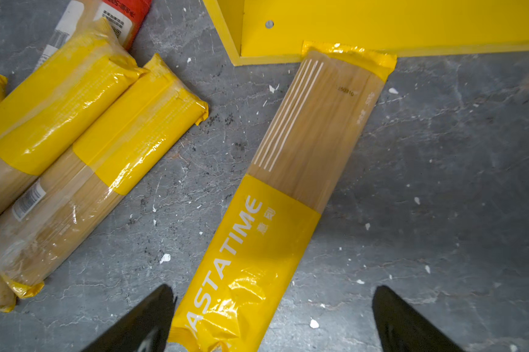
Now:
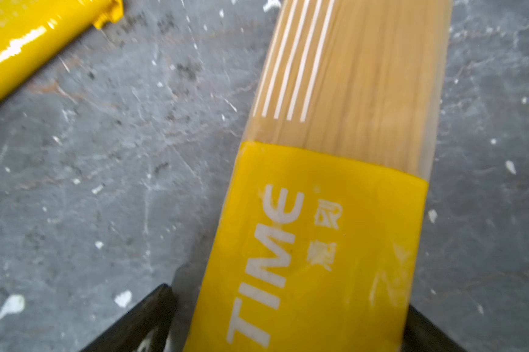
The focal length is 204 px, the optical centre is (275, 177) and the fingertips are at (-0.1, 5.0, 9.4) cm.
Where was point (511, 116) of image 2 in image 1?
[421, 170]
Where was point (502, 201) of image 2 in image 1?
[410, 219]
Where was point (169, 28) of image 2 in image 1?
[230, 122]
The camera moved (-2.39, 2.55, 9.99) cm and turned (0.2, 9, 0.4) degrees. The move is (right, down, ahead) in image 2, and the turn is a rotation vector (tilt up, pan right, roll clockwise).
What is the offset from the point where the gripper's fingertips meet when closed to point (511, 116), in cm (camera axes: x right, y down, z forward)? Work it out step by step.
Match in image 1: (421, 170)
Lens distortion: small
Corrected for the turn = (421, 170) rotated by (-0.2, -9, -0.4) degrees = (377, 170)
Shift in x = 377 - 511 = -134 px
Pixels from centre = 377 - 275 = 102 px
Depth = (focal length × move right - pixels from centre × move ahead) / shift = (204 × (-2.39) - 102 × 9.99) / (-134) = (-487.56 - 1018.98) / (-134) = -1506.54 / (-134) = 11.2 cm
Right of the camera ≈ 13.0 cm
Down from the camera ≈ -3.1 cm
Offset = (right, down, depth) - fingertips = (13.0, -3.1, 11.2) - (-0.1, 5.0, 9.4) = (13.1, -8.1, 1.8) cm
Would the fingertips close on that exact spot? no
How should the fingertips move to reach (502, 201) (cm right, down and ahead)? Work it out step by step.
Match in image 1: (410, 219)
Lens distortion: small
Corrected for the turn = (410, 219) rotated by (-0.2, -9, -0.4) degrees = (368, 215)
Shift in x = 368 - 502 = -134 px
Pixels from centre = 368 - 275 = 93 px
Depth = (focal length × move right - pixels from centre × move ahead) / shift = (204 × (-2.39) - 93 × 9.99) / (-134) = (-487.56 - 929.07) / (-134) = -1416.63 / (-134) = 10.6 cm
Right of the camera = (x - centre x) × depth / focal length = (502 - 275) × 10.6 / 204 = 11.8 cm
Down from the camera = (y - centre y) × depth / focal length = (201 - 177) × 10.6 / 204 = 1.2 cm
Offset = (right, down, depth) - fingertips = (11.8, 1.2, 10.6) - (-0.1, 5.0, 9.4) = (11.9, -3.8, 1.2) cm
Would the fingertips close on that exact spot? no
